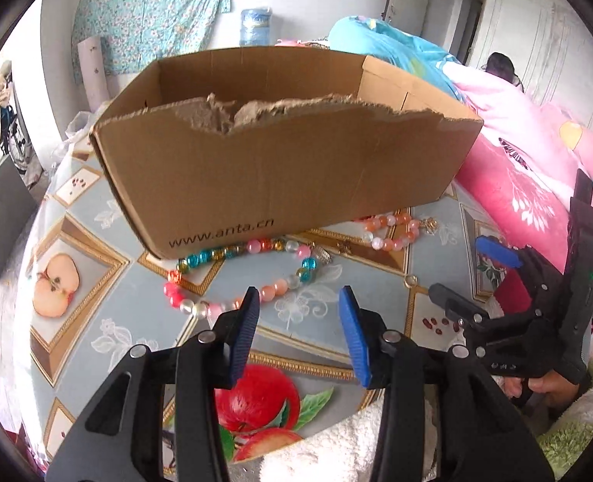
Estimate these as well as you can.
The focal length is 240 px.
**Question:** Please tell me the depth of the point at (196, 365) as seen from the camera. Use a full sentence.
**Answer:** In camera coordinates, the point at (196, 365) has a depth of 63 mm.

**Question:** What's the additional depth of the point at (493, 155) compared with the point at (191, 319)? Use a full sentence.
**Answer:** The depth gap between the point at (191, 319) and the farther point at (493, 155) is 152 mm.

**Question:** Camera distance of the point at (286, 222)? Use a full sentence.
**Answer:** The z-distance from the camera to the point at (286, 222) is 176 mm.

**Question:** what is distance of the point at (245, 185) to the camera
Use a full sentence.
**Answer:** The point at (245, 185) is at a depth of 133 mm.

